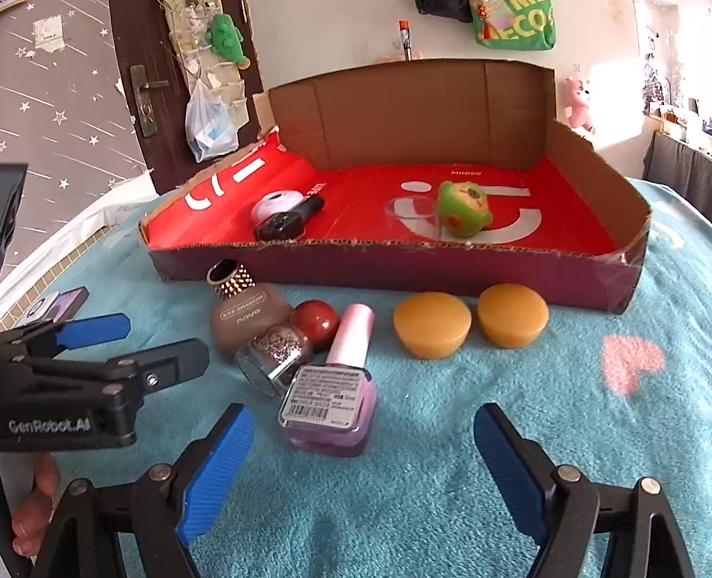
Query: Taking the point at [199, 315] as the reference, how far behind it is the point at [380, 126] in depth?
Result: About 16.0 cm.
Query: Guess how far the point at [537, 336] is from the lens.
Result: Somewhere near 13.8 cm.
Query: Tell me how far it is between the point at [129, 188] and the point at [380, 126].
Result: The distance is about 72.9 cm.
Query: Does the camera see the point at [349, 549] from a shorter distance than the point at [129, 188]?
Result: Yes.
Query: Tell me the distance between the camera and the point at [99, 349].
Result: I'd estimate 20.3 cm.
